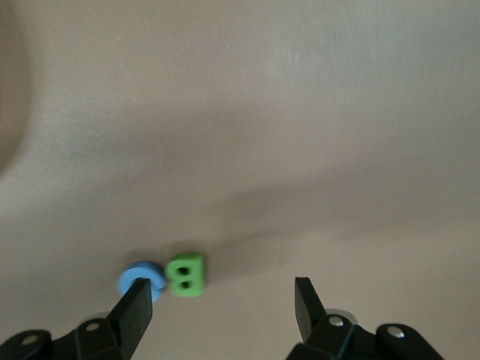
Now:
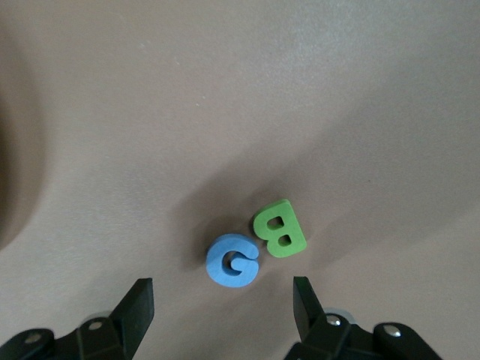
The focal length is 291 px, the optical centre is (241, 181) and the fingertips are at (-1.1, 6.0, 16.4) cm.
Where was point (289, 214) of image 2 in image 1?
[196, 268]
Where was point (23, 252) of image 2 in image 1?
out of view
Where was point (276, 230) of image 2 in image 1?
[181, 276]
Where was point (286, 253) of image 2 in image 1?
[182, 294]
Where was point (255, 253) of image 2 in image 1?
[160, 285]
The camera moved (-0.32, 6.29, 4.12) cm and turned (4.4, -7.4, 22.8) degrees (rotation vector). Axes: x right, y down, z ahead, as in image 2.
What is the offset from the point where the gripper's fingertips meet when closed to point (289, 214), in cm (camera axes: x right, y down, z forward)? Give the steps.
Match in image 1: (196, 268)
Lens distortion: small
Without the rotation = (196, 268) rotated by (-4.4, 7.4, -22.8) degrees = (275, 296)
Parallax in y = 296 − 214 = 82 px
Pixels from centre = 296 − 181 = 115 px
Depth = (focal length × move down − pixels from centre × move ahead) / parallax = (291 × 6.29 − 115 × 4.12) / 82 = (1830.39 − 473.8) / 82 = 1356.59 / 82 = 16.5 cm
Right of the camera = (x − centre x) × depth / focal length = (289 − 241) × 16.5 / 291 = 2.7 cm
Down from the camera = (y − centre y) × depth / focal length = (214 − 181) × 16.5 / 291 = 1.9 cm
From the fingertips = (right, down, depth) − fingertips = (2.7, 1.9, 16.5) − (-1.1, 6.0, 16.4) = (3.8, -4.1, 0.1) cm
Is that point where the fingertips would close? no
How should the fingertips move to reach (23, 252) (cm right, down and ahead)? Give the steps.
Match in image 1: out of view, so can't triangulate
Depth ≈ 17.8 cm
Right of the camera ≈ -13.5 cm
Down from the camera ≈ 4.4 cm
From the fingertips = (right, down, depth) − fingertips = (-13.5, 4.4, 17.8) − (-1.1, 6.0, 16.4) = (-12.4, -1.6, 1.4) cm
Is that point where the fingertips would close? no
